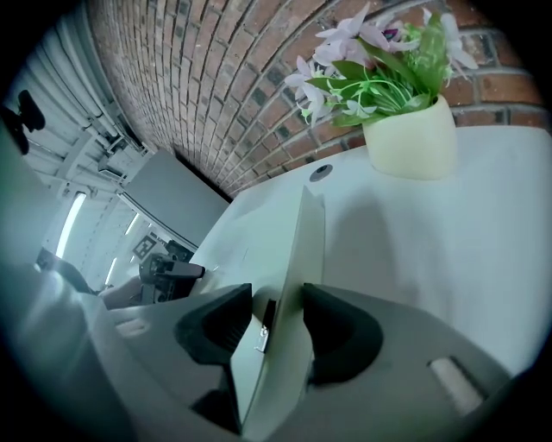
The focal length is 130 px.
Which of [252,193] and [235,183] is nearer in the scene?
[252,193]

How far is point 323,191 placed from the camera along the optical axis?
0.763 feet

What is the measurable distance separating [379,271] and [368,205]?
0.283ft

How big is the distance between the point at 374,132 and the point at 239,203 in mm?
660

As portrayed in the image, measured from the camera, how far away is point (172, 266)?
207 mm

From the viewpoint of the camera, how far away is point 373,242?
0.390ft

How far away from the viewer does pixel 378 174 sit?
6.28 inches

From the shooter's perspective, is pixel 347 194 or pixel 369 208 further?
pixel 347 194

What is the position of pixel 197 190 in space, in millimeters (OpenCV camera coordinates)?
(-679, -257, 1031)

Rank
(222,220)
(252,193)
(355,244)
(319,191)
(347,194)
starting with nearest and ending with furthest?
1. (355,244)
2. (347,194)
3. (319,191)
4. (252,193)
5. (222,220)

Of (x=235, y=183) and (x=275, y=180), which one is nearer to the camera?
(x=275, y=180)

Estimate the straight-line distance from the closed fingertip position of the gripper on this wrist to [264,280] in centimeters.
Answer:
0.4

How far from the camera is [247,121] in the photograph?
1.193ft

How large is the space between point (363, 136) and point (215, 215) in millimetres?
1171

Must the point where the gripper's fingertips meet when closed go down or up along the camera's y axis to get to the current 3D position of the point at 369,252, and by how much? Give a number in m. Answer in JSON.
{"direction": "up", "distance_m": 0.019}

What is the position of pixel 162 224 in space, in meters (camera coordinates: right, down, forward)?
(-0.916, 0.035, 0.866)

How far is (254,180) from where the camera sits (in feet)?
2.283

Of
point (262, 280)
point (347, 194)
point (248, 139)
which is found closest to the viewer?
point (262, 280)

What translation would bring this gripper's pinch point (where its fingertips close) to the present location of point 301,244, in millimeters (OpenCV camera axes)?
(30, -31, 8)

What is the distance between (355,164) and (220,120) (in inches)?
19.60

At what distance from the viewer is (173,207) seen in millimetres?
917

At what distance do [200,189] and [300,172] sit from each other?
100.4 centimetres

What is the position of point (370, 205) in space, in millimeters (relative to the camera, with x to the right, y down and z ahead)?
(120, -18, 145)

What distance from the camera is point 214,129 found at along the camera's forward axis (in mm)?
477

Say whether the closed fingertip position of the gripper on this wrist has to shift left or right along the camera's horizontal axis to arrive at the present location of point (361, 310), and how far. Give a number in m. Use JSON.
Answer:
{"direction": "right", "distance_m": 0.048}

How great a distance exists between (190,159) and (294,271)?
1.270m

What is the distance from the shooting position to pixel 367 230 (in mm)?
130
